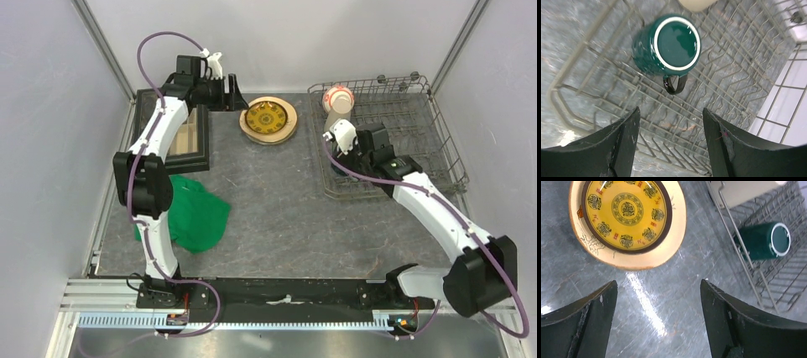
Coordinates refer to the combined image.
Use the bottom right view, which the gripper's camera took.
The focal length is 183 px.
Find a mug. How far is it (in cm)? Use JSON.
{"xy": [765, 240], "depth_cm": 37.6}
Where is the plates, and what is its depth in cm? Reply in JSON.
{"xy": [627, 207], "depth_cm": 30.4}
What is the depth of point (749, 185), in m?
0.343
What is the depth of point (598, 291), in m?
0.120
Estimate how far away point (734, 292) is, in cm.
45.3
